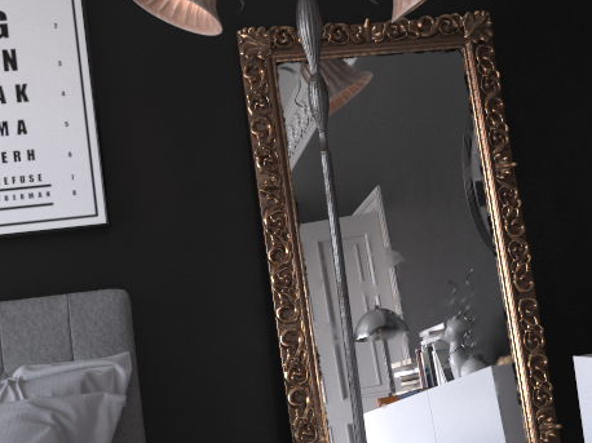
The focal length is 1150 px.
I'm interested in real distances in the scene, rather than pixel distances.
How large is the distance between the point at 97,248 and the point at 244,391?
2.42 feet

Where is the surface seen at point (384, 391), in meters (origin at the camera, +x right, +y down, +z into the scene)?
(0.32, 0.61, 4.09)

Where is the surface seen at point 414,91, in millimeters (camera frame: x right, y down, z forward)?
(445, -491, 4304)

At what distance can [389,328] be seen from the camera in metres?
4.13

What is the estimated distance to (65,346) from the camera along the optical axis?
3.85m

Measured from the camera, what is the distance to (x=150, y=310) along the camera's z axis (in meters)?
4.09

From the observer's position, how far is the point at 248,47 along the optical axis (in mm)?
4178

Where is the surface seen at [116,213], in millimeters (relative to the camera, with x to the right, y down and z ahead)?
(-638, -28, 4095)

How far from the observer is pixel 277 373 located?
13.7 ft

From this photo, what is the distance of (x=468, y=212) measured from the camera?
4.26 metres

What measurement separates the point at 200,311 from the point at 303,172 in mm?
625

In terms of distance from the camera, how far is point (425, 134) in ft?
14.1

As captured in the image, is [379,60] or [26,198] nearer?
[26,198]

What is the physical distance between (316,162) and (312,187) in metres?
0.10

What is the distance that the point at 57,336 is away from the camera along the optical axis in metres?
3.85

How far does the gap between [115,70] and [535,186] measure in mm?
1654

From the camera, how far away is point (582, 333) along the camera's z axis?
4.41 meters

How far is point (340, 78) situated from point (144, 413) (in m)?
1.42

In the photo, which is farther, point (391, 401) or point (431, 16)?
point (431, 16)

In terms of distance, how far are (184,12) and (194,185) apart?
75 centimetres
